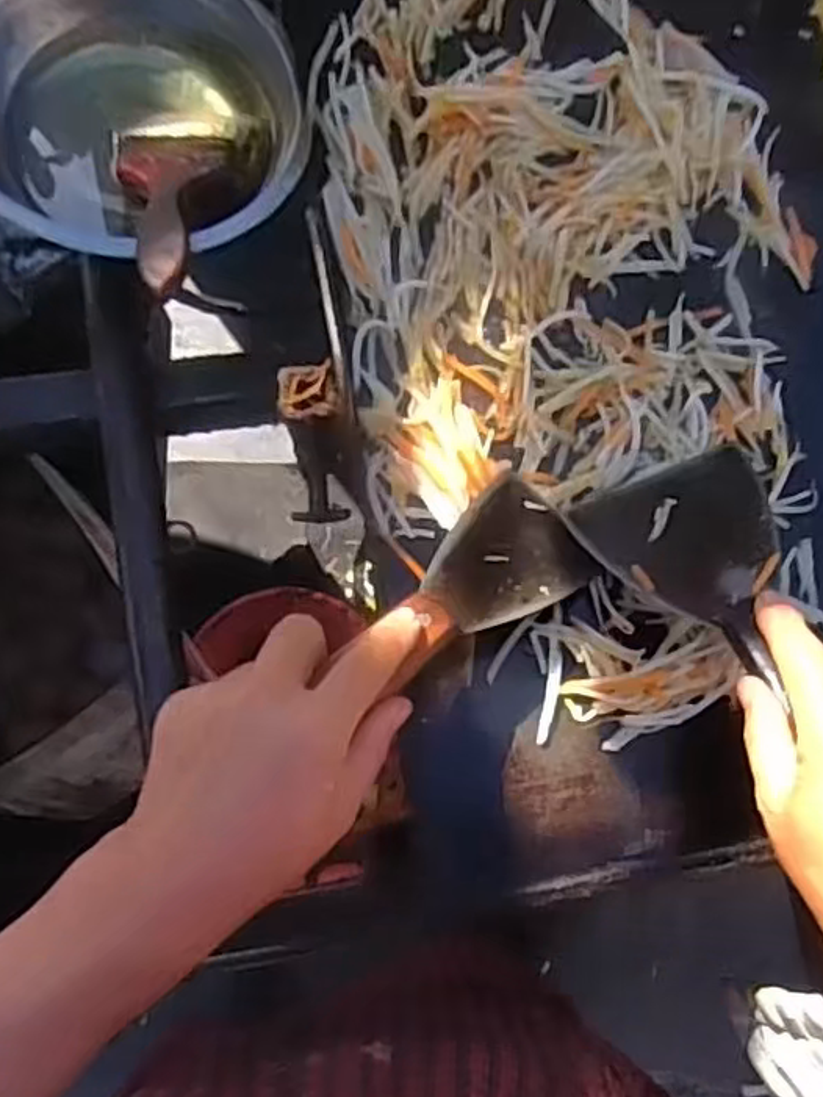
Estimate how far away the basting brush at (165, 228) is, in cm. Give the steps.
Edges: (212, 136), (155, 299)
True size parallel to the image plane ≈ 8.5 cm
Apparent size = √((212 - 155)² + (299 - 136)²) = 173 px
Focal length ≈ 950 px
Depth = focal length × true size / apparent size = 950 × 8.5 / 173 = 46.7 cm
